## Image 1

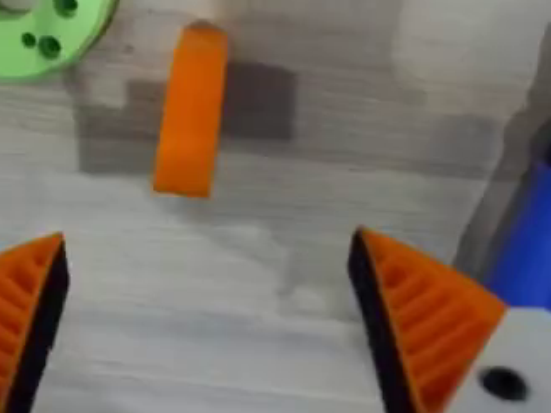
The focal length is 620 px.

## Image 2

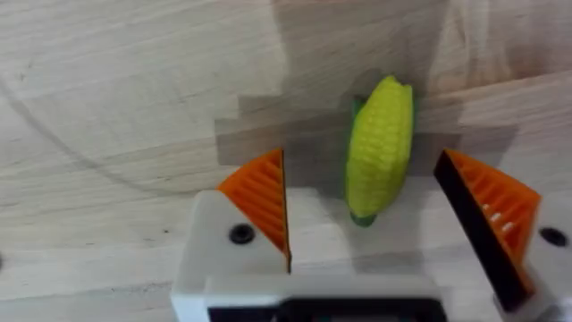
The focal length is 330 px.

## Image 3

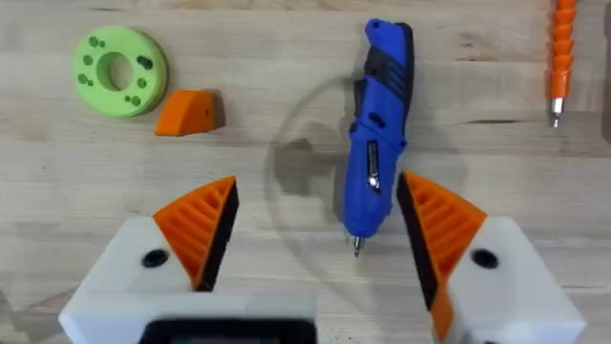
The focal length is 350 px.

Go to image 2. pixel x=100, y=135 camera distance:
191mm.
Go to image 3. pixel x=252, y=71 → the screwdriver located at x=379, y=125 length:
141mm.
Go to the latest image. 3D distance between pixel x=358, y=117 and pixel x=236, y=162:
138mm.
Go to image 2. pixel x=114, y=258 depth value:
252mm.
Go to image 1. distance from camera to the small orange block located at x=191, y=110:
213mm.
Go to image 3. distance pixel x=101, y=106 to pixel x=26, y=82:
99mm.
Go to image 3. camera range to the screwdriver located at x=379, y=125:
319mm.
